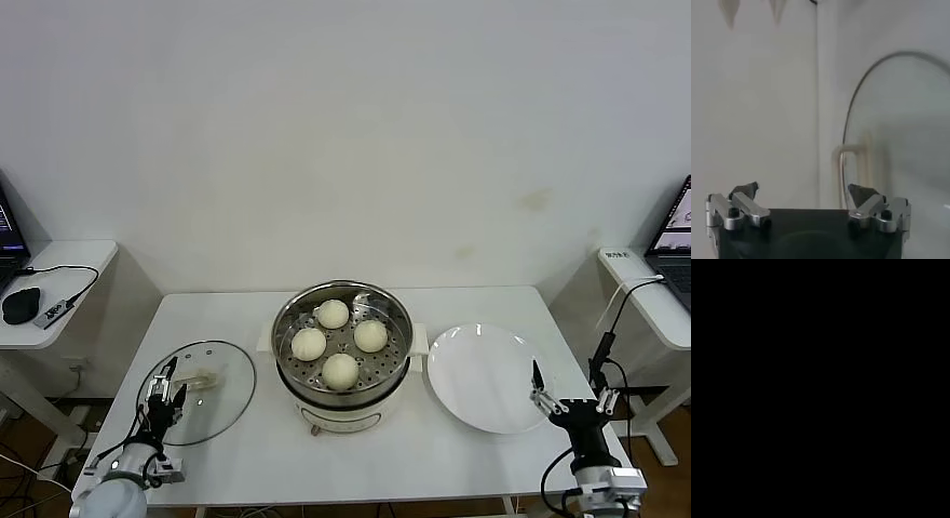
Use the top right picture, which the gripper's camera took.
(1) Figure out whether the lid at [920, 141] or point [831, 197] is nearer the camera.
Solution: lid at [920, 141]
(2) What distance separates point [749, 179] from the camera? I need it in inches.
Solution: 23.0
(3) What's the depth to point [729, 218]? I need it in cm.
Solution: 14.5
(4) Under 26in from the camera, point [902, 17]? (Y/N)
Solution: Y.
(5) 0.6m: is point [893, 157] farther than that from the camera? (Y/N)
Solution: N.
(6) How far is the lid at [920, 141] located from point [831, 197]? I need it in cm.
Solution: 31.0
